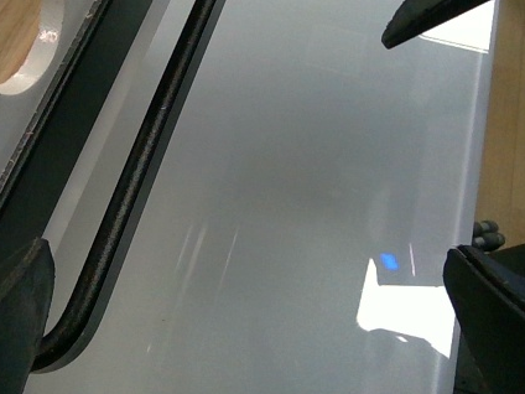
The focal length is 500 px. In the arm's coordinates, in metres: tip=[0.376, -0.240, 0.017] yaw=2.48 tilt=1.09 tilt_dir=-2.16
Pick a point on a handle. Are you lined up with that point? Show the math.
Handle: pixel (166, 99)
Spot straight below the gripper: (261, 387)
Gap right in the image ≈ -0.022 m
Gap up in the image ≈ 0.055 m
Image right, in the arm's axes = (cos(yaw), sin(yaw)) = (cos(2.48), sin(2.48)) = (-0.789, 0.614)
Image up, in the arm's axes = (-sin(yaw), cos(yaw)) = (-0.614, -0.789)
Move = gap right × image right + gap up × image up = -0.022 × (-0.789, 0.614) + 0.055 × (-0.614, -0.789) = (-0.016, -0.057) m
Target = tip + move = (0.376, -0.240) + (-0.016, -0.057) = (0.360, -0.297) m
Length of the move = √((-0.016)² + (-0.057)²) = 0.059 m
Lined up (within 0.02 m)? 0.059 ≥ 0.02, so no
